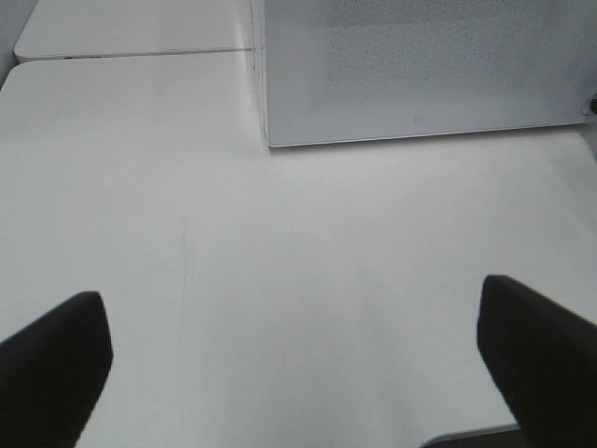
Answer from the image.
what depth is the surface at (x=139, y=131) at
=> Approx. 22.6 inches
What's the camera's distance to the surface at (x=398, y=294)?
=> Approx. 16.6 inches
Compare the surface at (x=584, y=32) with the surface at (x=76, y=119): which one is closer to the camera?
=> The surface at (x=584, y=32)
